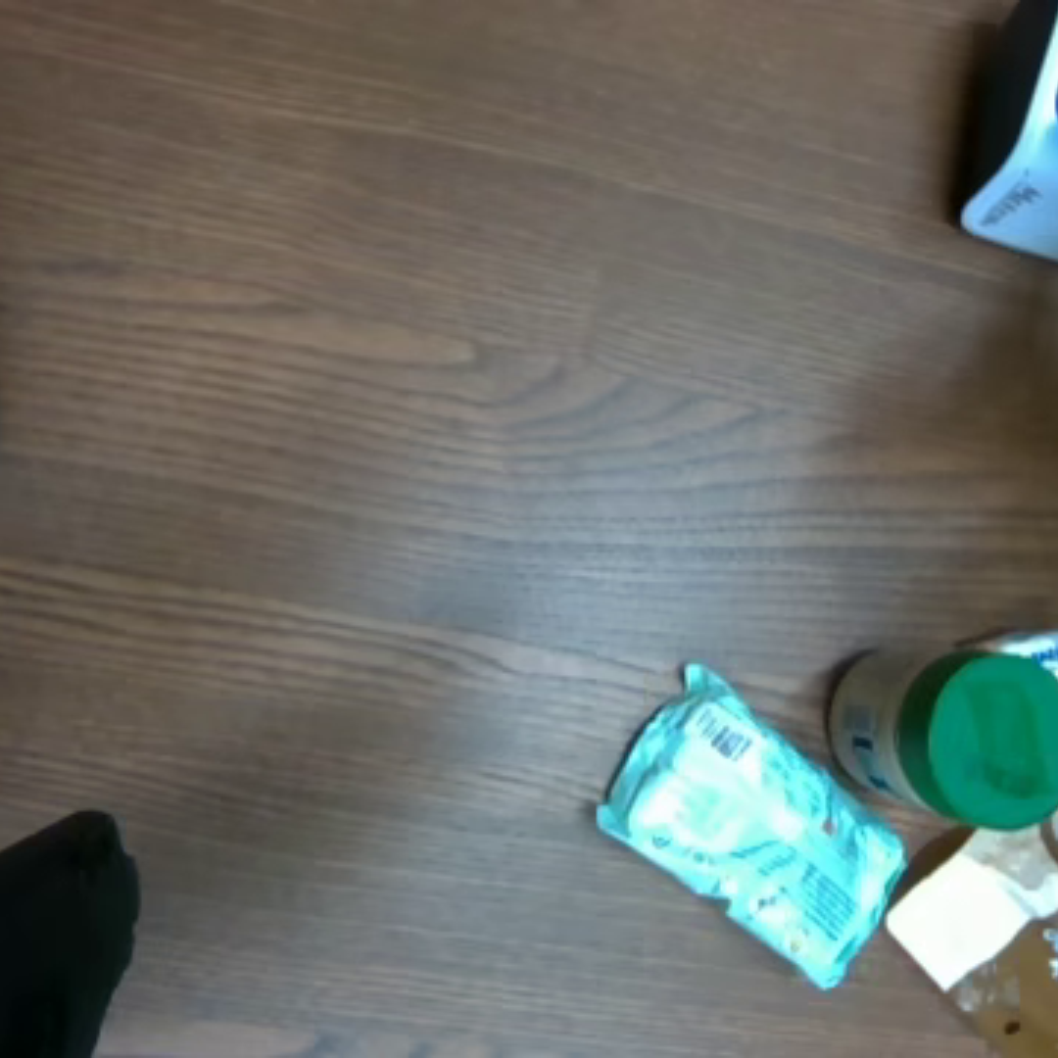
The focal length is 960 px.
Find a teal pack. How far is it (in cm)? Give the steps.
Location: (724, 806)
Edge pixels: (639, 738), (882, 913)
Size in the image = √((882 - 639)² + (913 - 738)²) = 299 px
Actual size ≈ 12.2 cm
Distance = focal length · actual size / size in the image = 960 · 12.2 / 299 = 39.2 cm
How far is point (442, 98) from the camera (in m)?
0.423
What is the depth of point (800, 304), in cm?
44.9
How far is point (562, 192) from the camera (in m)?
0.430
